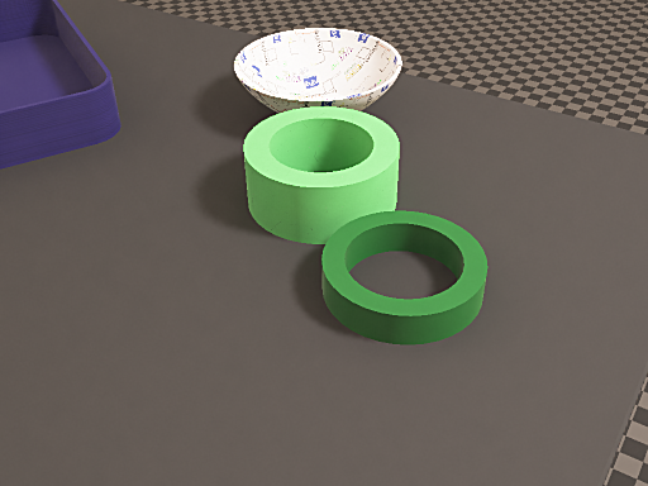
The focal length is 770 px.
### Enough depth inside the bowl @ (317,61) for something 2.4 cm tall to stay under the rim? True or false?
True

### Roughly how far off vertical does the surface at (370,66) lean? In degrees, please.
42

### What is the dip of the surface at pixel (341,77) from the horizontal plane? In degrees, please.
41

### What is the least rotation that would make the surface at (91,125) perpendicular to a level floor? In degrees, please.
0

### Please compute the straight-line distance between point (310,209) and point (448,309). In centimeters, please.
12.5

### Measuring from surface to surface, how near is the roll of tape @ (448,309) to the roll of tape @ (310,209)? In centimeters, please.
0.7

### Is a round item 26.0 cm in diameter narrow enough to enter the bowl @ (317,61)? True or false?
False

